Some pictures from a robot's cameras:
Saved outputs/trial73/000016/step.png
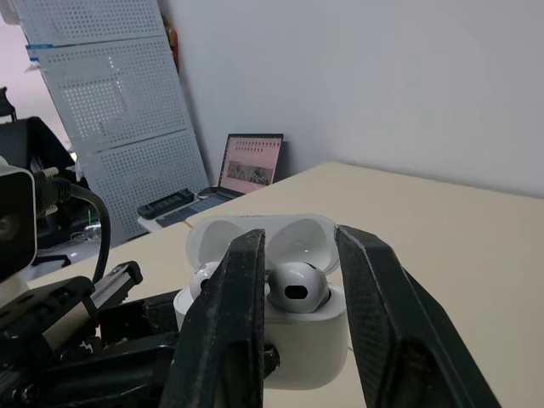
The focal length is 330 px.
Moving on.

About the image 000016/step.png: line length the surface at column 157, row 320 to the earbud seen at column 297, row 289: 68 mm.
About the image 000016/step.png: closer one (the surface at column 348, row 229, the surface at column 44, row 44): The surface at column 348, row 229.
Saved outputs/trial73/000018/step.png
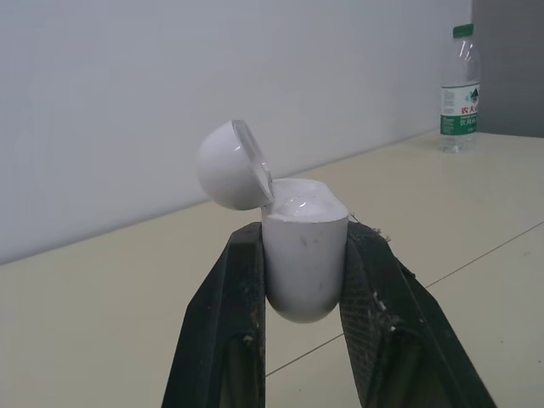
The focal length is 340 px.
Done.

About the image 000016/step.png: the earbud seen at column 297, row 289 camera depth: 104 mm.
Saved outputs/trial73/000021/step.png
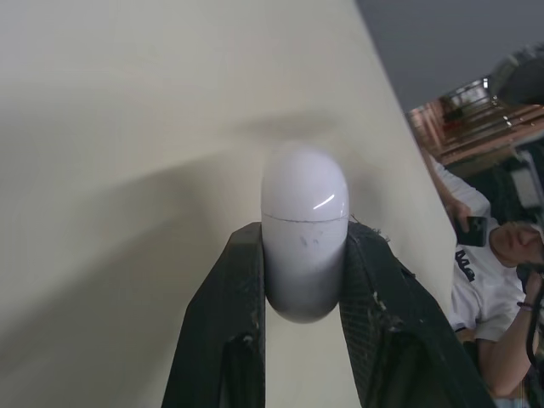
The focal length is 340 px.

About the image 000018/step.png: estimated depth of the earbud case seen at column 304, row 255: 74 mm.
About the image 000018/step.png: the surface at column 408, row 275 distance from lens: 69 mm.
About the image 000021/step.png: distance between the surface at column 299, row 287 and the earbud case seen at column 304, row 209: 18 mm.
